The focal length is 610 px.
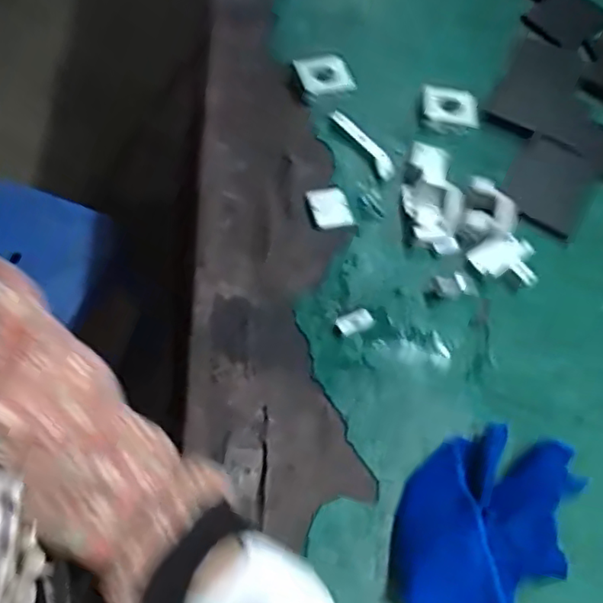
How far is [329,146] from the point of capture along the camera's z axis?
0.728 meters

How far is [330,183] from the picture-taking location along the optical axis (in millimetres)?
703

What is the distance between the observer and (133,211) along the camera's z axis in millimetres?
1686

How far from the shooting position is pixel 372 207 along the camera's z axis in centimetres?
69.4

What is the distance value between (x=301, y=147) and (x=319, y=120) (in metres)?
0.051

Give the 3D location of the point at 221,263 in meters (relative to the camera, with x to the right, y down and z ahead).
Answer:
(-0.084, -0.039, 0.628)

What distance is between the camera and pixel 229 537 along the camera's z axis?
33.9 centimetres

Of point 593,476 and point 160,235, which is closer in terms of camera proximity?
point 593,476

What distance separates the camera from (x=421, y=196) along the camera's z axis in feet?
2.243

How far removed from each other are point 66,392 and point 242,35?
27.63 inches

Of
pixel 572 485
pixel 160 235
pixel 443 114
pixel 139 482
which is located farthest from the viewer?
pixel 160 235

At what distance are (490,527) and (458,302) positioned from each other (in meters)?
0.228

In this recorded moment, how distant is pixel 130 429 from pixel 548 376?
432mm

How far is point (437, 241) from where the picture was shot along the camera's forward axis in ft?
2.182

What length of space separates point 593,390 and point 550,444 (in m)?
0.094

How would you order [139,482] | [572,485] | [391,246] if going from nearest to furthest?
[139,482], [572,485], [391,246]

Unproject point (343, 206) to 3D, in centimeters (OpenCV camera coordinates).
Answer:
(4.5, -10.3, 68.0)

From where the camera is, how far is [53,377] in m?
0.321

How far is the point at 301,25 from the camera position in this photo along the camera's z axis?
2.904 feet

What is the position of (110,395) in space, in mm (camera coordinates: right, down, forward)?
(-112, 55, 346)

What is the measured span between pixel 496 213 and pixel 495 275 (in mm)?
74

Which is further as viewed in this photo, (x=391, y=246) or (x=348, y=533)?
(x=391, y=246)
